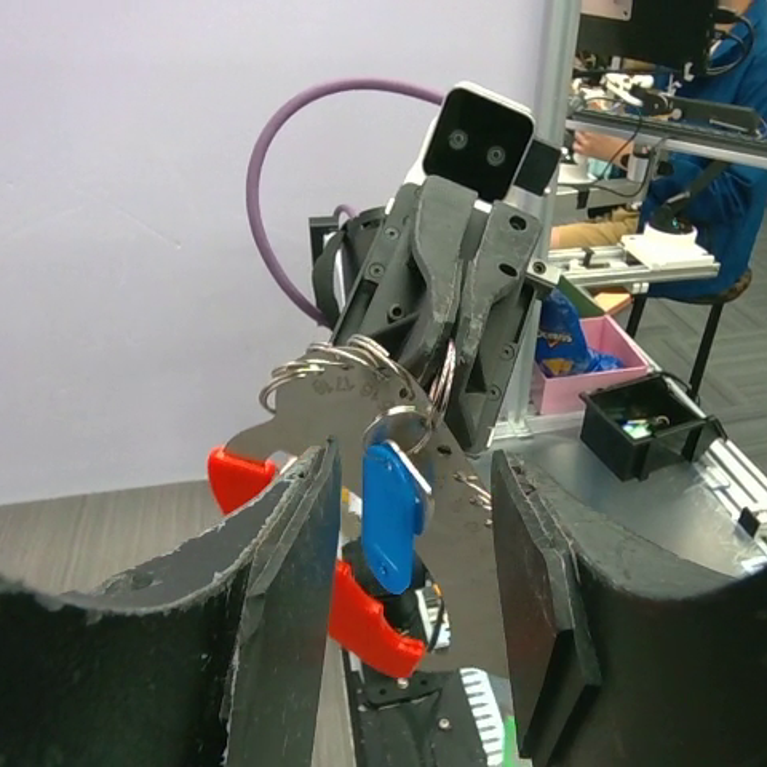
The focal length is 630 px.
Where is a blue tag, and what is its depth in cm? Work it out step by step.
Location: (393, 507)
Edge pixels: (361, 518), (422, 518)
Span in the image = 422 - 361 = 61 px
Real span ≈ 1.5 cm
Distance from the camera = focal length · real span / span in the image = 630 · 1.5 / 61 = 15.5 cm
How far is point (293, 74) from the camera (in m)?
0.632
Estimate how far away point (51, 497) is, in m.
0.808
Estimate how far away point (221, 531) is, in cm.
9.3
